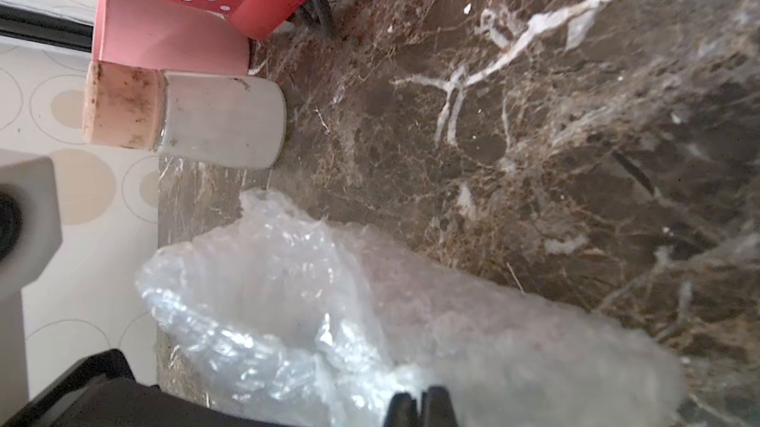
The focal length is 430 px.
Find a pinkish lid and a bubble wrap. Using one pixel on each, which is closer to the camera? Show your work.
Pinkish lid: at (122, 108), depth ≈ 25.3 cm
Bubble wrap: at (312, 320), depth ≈ 11.7 cm
Comparison: 11.7 < 25.3
Answer: bubble wrap
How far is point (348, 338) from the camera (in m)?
0.111
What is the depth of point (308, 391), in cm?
11.7
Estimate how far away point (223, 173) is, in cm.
41.2
